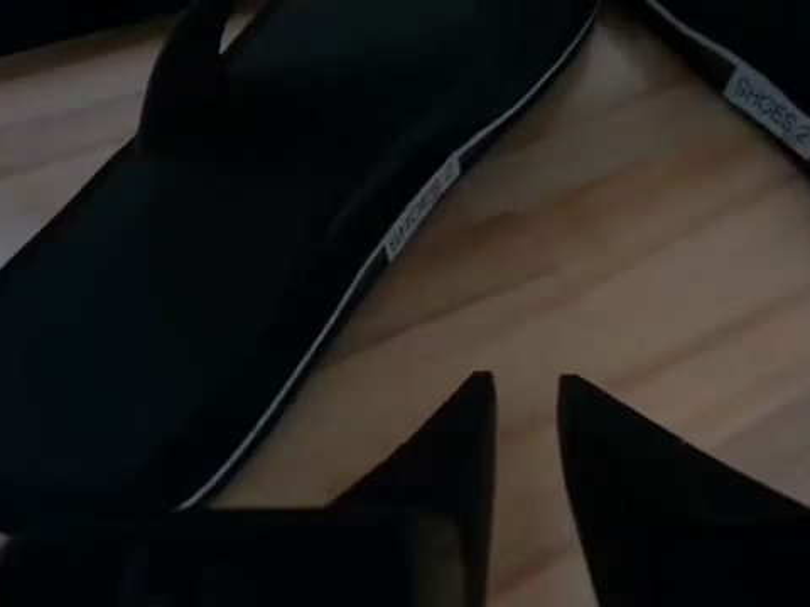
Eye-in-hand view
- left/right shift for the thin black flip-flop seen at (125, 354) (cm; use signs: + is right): -9.4
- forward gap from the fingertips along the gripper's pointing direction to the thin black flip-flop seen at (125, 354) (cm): 2.1
